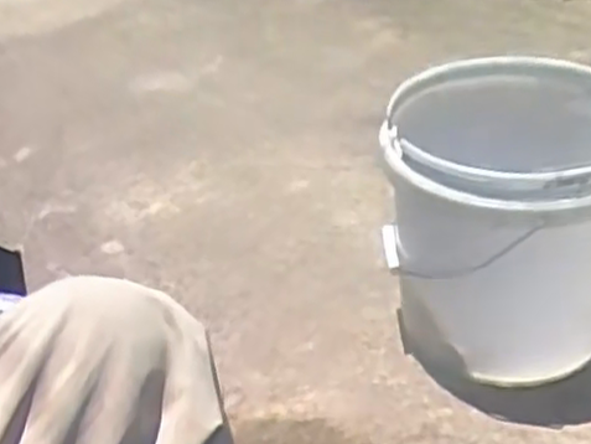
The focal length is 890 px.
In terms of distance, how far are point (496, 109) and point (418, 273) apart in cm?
20.1

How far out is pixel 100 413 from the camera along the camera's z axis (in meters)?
0.431

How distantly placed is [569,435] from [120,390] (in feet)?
1.961

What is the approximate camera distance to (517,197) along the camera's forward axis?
2.637 ft

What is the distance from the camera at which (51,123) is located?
1.518m

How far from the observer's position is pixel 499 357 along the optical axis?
0.944 metres

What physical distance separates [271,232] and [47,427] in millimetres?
782

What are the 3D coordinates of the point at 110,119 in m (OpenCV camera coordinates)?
(-0.303, -0.168, 1.467)

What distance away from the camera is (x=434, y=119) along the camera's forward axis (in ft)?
3.338

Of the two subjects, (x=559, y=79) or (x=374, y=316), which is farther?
(x=374, y=316)

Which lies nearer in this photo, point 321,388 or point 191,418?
point 191,418

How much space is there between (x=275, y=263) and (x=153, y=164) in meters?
0.282

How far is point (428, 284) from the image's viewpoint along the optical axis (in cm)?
91.4

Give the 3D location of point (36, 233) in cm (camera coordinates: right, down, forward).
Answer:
(-35.4, 1.6, 122.3)

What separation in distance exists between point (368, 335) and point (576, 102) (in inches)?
13.73

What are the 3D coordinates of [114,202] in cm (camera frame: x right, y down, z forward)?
(-25.4, -2.7, 125.7)

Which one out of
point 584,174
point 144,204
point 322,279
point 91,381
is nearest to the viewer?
point 91,381

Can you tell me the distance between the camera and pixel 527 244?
32.60 inches

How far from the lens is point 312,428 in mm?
931

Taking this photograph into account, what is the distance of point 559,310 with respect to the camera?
2.933 feet

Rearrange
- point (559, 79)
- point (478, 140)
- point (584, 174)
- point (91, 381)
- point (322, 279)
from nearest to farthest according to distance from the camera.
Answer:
1. point (91, 381)
2. point (584, 174)
3. point (559, 79)
4. point (478, 140)
5. point (322, 279)

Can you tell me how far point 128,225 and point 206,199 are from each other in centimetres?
11.4

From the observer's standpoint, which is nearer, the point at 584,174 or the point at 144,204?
the point at 584,174
